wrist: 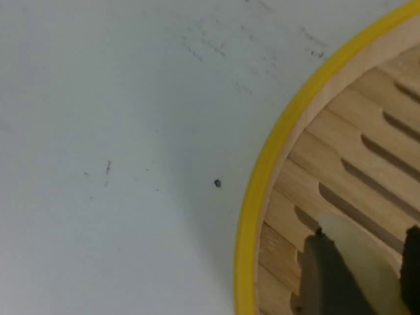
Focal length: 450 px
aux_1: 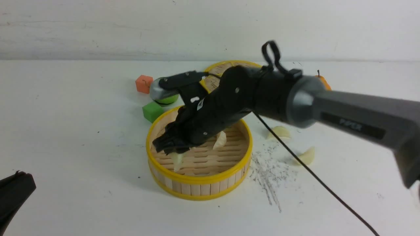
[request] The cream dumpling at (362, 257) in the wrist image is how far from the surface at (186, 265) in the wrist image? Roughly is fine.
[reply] Straight line: 12 cm.
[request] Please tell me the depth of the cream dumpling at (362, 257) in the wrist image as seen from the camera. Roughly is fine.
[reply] It's 13 cm away.
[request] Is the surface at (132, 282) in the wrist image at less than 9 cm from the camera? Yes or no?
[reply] no
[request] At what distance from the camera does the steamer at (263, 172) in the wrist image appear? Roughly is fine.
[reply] About 17 cm from the camera.
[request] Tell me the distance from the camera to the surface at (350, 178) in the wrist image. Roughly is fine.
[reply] About 19 cm from the camera.
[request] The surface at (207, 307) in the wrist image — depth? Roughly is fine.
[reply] Estimated at 22 cm.
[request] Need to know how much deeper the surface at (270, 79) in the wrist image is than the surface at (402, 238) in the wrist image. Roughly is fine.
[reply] It's 7 cm farther away.
